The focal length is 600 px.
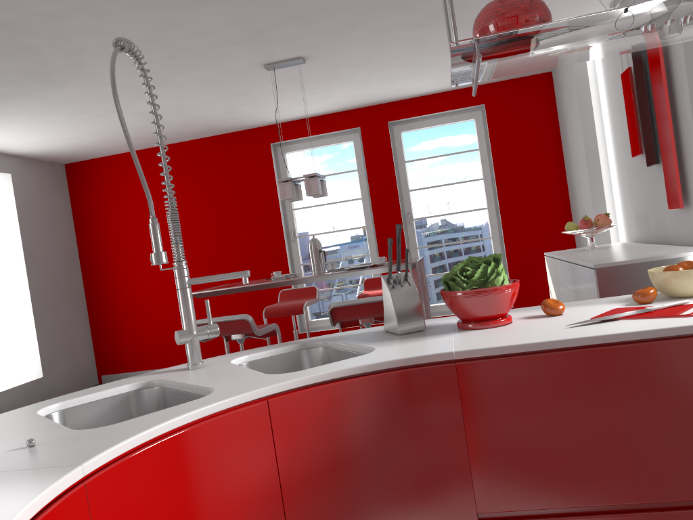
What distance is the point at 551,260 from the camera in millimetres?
4625

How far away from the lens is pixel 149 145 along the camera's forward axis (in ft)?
21.8

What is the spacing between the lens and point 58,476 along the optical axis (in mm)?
920

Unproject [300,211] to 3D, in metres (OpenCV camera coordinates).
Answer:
(-0.51, -0.54, 6.65)

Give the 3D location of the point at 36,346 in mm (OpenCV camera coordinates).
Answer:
(-3187, 886, 6164)

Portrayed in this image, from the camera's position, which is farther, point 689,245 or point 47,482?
point 689,245

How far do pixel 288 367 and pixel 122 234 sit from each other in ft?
18.4

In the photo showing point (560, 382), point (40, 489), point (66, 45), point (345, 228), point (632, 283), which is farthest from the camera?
point (345, 228)

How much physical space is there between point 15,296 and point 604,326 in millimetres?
6212

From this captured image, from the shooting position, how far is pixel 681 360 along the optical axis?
1.34m

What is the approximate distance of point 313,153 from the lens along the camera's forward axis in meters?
6.59

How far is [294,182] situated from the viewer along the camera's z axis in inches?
181

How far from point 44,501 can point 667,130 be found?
3741 millimetres

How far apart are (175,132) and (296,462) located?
5441 mm

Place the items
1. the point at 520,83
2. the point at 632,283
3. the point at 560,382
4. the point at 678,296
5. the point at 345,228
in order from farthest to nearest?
the point at 345,228 > the point at 520,83 > the point at 632,283 > the point at 678,296 > the point at 560,382

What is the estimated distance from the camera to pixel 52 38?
347 cm

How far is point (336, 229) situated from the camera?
6.59 m

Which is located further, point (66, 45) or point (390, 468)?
point (66, 45)

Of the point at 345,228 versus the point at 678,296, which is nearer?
the point at 678,296

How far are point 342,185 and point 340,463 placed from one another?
5297 mm

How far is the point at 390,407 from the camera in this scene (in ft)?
4.73

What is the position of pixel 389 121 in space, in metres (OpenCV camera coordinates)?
(0.45, -1.45, 6.30)

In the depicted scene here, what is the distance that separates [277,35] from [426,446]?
3206 millimetres
